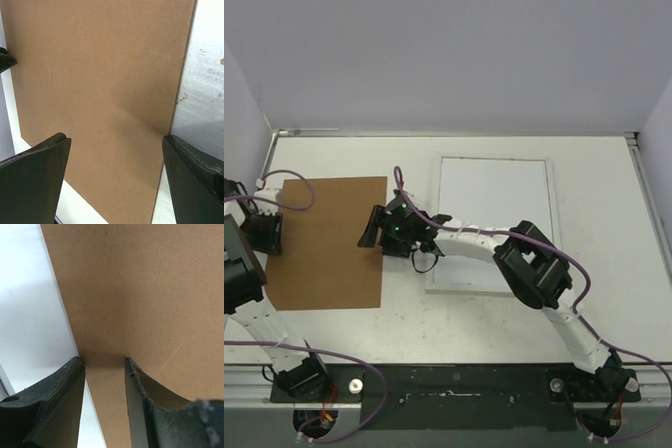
Fingertips to the board at x=99, y=70, what's the distance (centimetres)? A rough figure will do.

7

